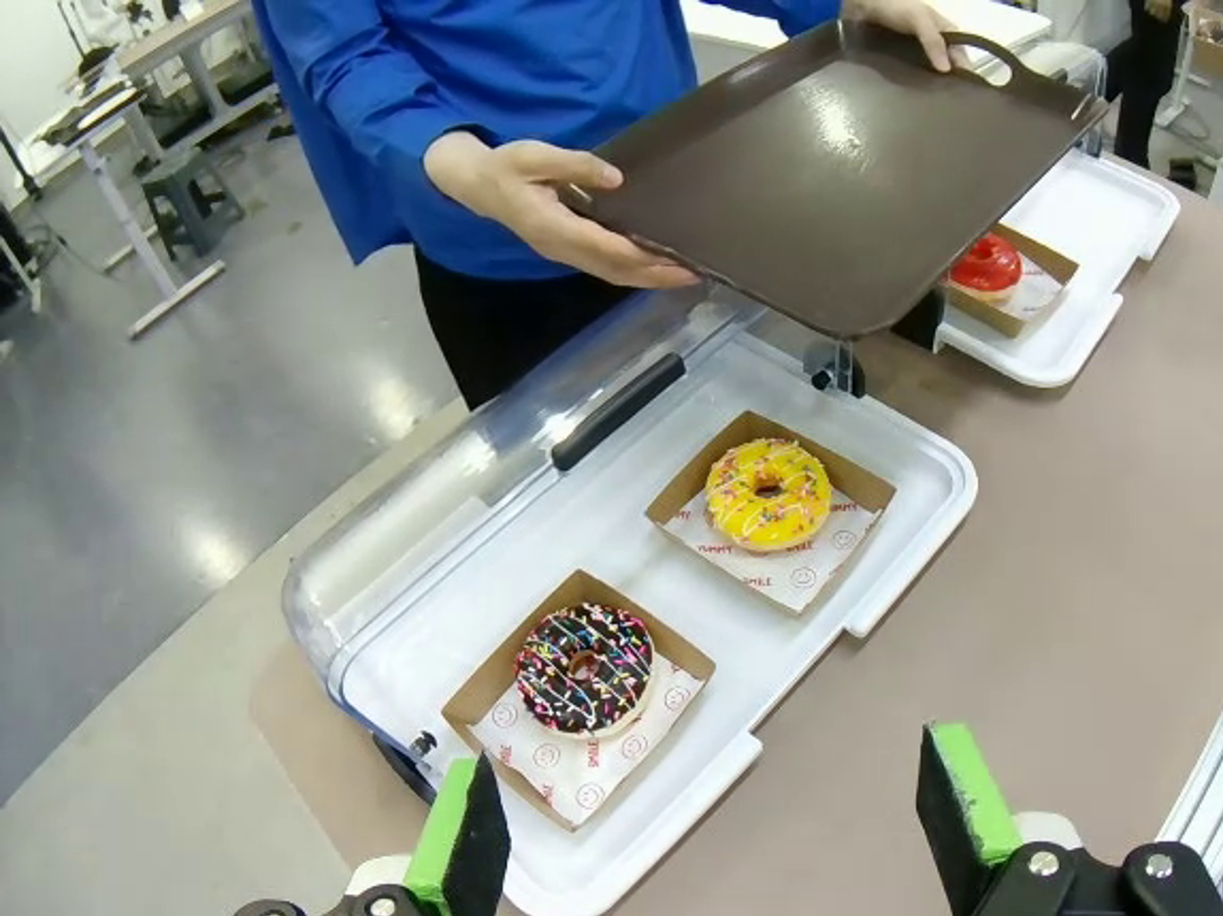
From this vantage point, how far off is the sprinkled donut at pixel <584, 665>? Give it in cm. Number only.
49.6
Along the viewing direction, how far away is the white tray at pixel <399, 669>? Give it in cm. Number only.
54.9
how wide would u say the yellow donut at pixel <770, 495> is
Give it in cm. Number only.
9.3
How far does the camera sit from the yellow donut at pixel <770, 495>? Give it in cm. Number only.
57.5
